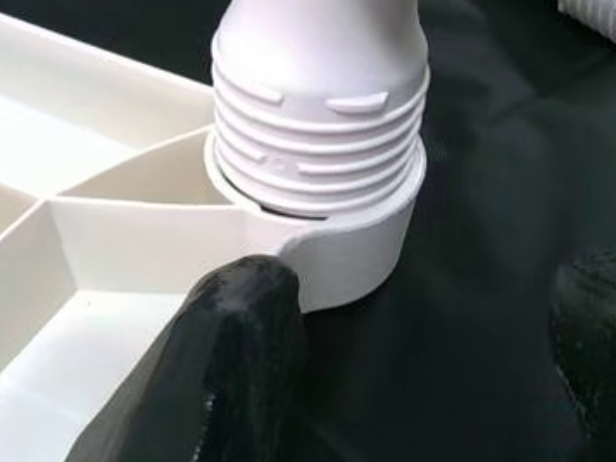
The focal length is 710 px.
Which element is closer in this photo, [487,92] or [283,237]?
[283,237]

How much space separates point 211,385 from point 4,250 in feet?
0.321

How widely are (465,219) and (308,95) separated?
10.0 cm

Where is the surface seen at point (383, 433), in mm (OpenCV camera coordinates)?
(19, 49, 170)

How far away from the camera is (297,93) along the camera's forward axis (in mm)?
135

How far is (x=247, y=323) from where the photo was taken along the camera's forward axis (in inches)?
3.15

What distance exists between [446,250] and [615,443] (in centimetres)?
13.2

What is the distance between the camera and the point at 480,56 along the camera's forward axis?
0.918 feet

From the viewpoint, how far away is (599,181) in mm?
232

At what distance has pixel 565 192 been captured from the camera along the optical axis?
22.9 centimetres

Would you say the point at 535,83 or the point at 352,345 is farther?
the point at 535,83

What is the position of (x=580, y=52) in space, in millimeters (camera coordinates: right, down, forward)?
(113, -74, 282)

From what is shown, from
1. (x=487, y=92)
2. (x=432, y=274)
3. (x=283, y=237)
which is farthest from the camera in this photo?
(x=487, y=92)

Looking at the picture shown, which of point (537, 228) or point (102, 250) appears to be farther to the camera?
point (537, 228)

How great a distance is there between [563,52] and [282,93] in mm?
190

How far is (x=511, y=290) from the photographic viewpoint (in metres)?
0.199

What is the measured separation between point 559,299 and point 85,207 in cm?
10.2

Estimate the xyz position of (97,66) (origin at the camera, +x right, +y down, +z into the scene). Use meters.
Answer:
(-0.058, -0.046, 0.202)

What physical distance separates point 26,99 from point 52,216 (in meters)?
0.080

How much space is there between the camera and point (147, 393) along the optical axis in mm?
69

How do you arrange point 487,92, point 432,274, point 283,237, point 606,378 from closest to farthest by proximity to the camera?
1. point 606,378
2. point 283,237
3. point 432,274
4. point 487,92

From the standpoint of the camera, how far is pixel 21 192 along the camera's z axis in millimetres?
163

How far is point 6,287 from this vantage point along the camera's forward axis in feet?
0.506
